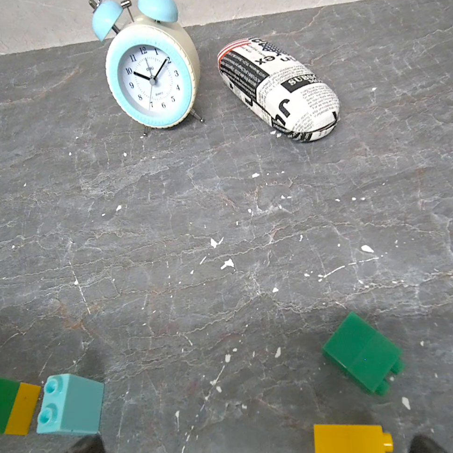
How far is the light blue brick at (x=71, y=403) from me, looking through this camera? Use a full sentence.
Answer: Judging by eye, the light blue brick at (x=71, y=403) is 20 centimetres from the camera.
How distant is the dark green brick at (x=362, y=351) from the pale blue alarm clock at (x=151, y=70)? Use a full sentence.
Answer: The dark green brick at (x=362, y=351) lies at a distance from the pale blue alarm clock at (x=151, y=70) of about 30 centimetres.
Given the dark green brick at (x=362, y=351) and the pale blue alarm clock at (x=151, y=70), return the one farther from the camera. Use a full sentence.
Answer: Comparing how far the dark green brick at (x=362, y=351) and the pale blue alarm clock at (x=151, y=70) are from the camera, the farther is the pale blue alarm clock.
Am I right that the light blue brick at (x=71, y=403) is wider than 9.6 centimetres?
Answer: no
